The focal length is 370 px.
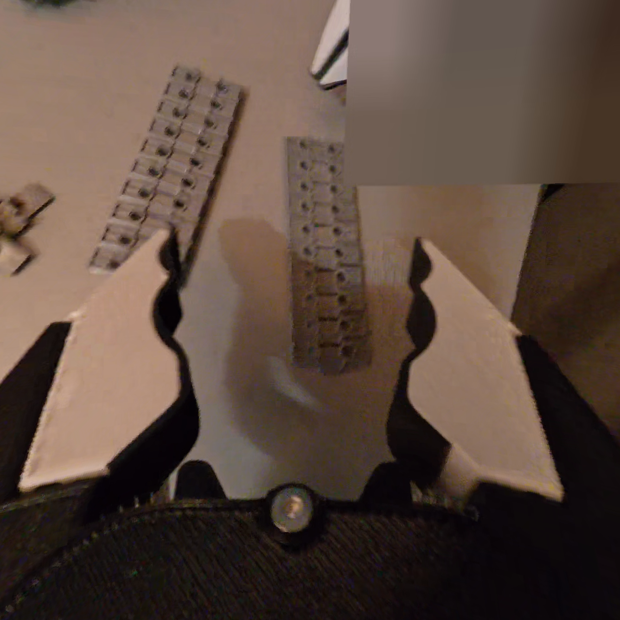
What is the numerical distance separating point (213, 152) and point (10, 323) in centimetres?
11.7

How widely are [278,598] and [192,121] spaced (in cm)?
19.5

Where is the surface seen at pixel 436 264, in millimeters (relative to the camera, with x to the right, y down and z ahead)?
(38, -15, 114)

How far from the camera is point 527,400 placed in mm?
76

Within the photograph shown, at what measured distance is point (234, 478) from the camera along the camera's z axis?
0.529ft

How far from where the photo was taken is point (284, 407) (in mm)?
172

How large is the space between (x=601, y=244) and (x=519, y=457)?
21.6cm

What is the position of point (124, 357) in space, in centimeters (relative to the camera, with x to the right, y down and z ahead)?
(-4.0, 0.9, 8.1)

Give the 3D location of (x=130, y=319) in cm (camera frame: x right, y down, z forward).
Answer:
(-4.4, 0.2, 9.0)

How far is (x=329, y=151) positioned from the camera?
0.666ft

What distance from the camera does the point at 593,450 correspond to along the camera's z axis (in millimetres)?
68

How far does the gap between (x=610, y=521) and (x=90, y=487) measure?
78mm

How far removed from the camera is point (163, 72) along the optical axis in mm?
189

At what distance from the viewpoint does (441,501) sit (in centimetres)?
7.4

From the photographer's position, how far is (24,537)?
0.055 m

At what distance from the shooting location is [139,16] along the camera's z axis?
0.192 metres
